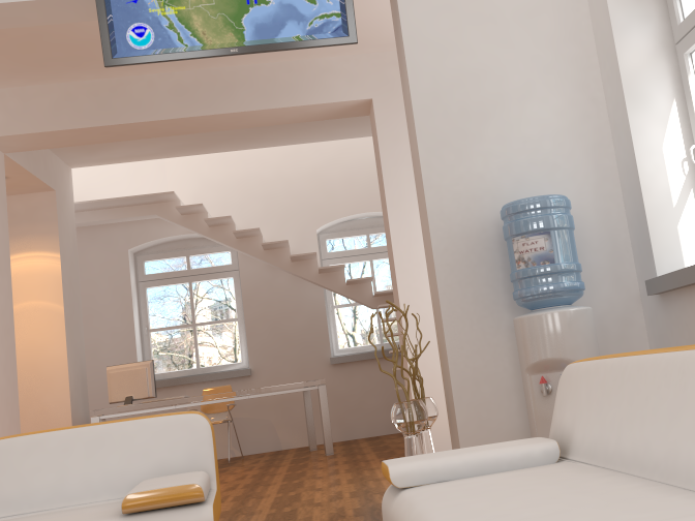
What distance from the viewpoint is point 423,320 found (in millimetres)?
7427

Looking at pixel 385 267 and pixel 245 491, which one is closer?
pixel 245 491

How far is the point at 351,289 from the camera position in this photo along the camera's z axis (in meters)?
10.7

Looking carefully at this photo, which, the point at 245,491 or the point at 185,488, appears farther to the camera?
the point at 245,491

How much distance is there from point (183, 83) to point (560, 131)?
3665 millimetres

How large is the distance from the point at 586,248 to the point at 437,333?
3.17ft

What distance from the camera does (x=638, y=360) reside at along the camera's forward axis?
240 cm

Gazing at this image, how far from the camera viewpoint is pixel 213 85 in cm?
765

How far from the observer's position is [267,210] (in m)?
11.5

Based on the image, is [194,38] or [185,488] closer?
[185,488]

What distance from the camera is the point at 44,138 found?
25.4 feet

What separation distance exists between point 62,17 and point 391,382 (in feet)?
22.7

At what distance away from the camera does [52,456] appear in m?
3.71

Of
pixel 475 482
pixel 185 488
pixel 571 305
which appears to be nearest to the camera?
pixel 475 482

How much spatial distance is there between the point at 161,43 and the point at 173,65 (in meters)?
2.51

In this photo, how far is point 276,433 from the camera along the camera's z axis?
36.7ft

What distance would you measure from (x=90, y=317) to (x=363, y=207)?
3.55 m

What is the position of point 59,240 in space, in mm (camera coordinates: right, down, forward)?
(-2897, -211, 9504)

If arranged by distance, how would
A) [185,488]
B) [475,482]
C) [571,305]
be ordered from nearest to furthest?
[475,482]
[185,488]
[571,305]

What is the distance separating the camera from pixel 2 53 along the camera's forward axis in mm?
6880

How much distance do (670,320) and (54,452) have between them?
297cm

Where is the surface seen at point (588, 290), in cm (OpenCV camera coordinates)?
(134, 17, 501)

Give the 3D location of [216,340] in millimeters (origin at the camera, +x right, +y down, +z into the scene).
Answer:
(-1862, 1140, 13393)
